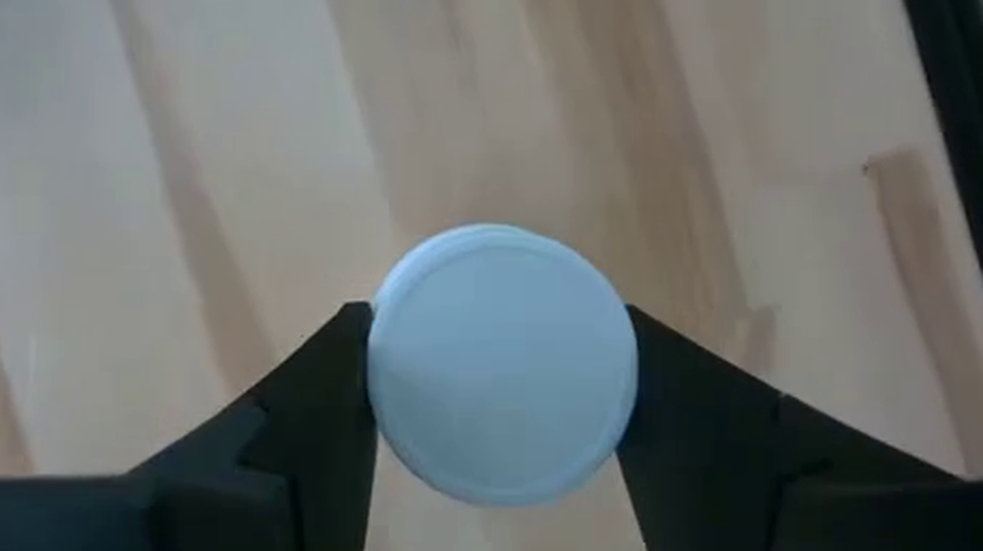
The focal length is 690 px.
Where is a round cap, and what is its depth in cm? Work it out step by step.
Pixel: (501, 351)
Edge pixels: (502, 227), (502, 502)
Size in the image = 502 - 227 = 275 px
Actual size ≈ 3.6 cm
Distance from the camera = focal length × actual size / size in the image = 690 × 3.6 / 275 = 9.0 cm
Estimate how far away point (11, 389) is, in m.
0.148
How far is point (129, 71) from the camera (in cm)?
15.3
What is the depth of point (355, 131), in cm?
15.8
